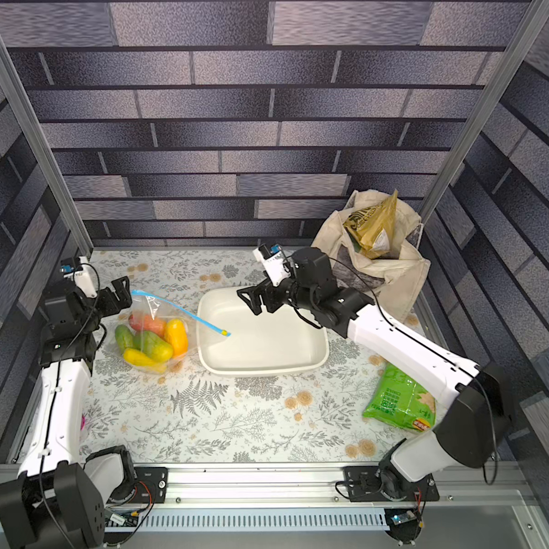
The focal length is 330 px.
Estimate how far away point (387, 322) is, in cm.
53.7
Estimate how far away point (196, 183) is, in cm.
107.1
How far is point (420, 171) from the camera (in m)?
1.038
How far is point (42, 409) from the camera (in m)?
0.475
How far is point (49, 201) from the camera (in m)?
1.033
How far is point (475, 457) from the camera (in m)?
0.444
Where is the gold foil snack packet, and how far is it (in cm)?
(368, 228), 94.8 cm
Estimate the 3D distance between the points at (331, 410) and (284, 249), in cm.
59.6
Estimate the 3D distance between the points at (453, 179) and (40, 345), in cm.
133.7
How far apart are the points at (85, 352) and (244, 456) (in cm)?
47.4
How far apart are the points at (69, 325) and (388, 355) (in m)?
0.544
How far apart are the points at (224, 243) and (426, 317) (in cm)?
74.0
